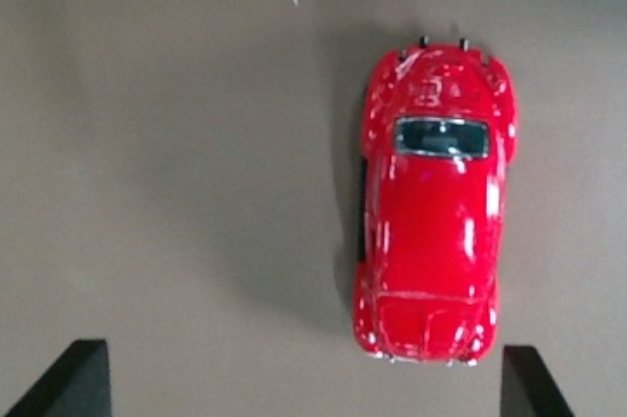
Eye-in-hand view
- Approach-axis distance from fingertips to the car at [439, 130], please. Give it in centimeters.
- 2.7 centimeters
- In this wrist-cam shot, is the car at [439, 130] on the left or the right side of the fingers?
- right
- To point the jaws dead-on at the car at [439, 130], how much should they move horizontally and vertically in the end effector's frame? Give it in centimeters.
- 3.4 centimeters right; 5.3 centimeters up
